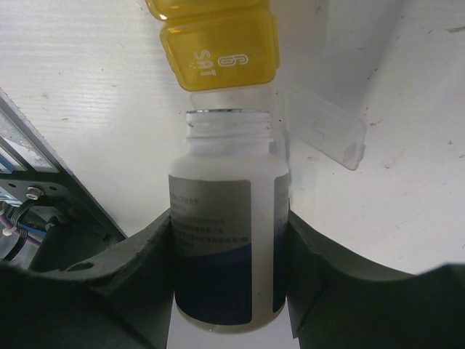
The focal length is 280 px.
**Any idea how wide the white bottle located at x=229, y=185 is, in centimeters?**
4.6 cm

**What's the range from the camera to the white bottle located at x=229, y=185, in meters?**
0.098 m

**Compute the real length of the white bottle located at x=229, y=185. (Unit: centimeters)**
8.3 cm

